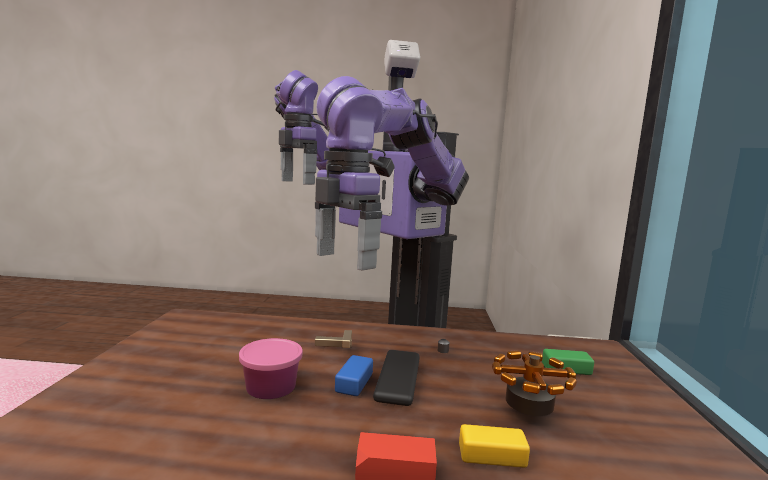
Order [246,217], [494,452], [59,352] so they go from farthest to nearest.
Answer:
1. [246,217]
2. [59,352]
3. [494,452]

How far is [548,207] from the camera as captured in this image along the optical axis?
196.1 cm

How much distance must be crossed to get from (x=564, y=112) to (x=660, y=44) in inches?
30.06

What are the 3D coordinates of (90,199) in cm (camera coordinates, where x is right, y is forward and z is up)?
(-222.2, 332.1, 30.7)

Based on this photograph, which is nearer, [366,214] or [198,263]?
[366,214]

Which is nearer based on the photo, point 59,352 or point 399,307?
point 399,307

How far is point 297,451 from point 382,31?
295.8 cm

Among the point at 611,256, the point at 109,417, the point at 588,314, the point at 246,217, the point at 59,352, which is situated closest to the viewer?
the point at 109,417

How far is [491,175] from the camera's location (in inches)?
122.32

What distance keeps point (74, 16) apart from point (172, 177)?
50.16 inches

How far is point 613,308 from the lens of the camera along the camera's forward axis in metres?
1.226

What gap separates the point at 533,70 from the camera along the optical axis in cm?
235.8

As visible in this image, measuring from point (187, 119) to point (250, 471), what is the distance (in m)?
3.160

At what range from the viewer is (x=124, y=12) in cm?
305.8

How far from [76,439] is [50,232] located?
3611mm

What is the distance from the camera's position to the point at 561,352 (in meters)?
0.795

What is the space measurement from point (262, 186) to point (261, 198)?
0.292ft

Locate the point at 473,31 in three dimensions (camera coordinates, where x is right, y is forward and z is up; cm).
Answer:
(60.0, 294.2, 139.8)

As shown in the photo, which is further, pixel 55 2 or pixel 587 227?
pixel 55 2

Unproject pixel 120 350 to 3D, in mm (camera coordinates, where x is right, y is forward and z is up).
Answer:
(-467, 778, -196)

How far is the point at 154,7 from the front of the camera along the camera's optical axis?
3039 millimetres

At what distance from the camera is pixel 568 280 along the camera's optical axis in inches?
65.68

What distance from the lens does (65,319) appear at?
2.693 meters
